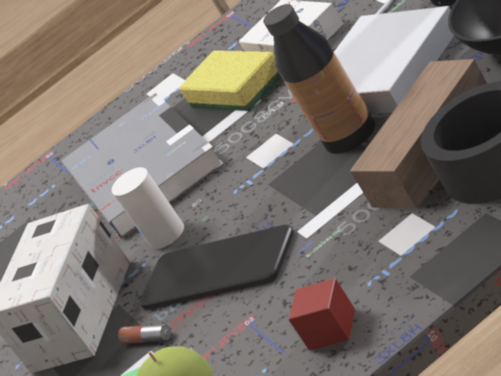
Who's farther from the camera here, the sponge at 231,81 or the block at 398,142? sponge
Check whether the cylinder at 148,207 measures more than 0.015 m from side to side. yes
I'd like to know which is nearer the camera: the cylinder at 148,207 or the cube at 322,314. cube
